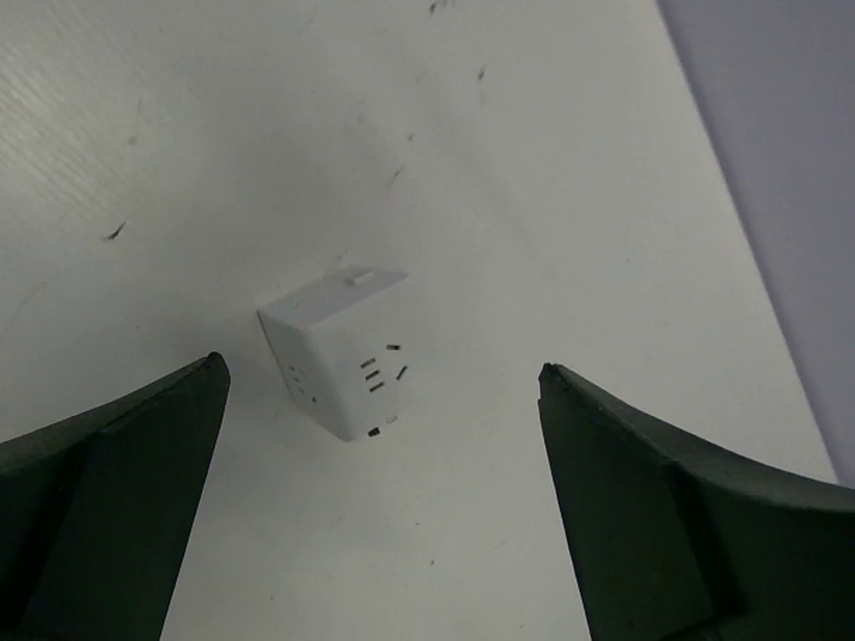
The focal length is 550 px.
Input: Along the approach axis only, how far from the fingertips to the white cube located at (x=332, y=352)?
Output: 5.2 centimeters.
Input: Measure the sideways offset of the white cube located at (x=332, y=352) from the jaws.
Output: Left: 2.4 centimeters.
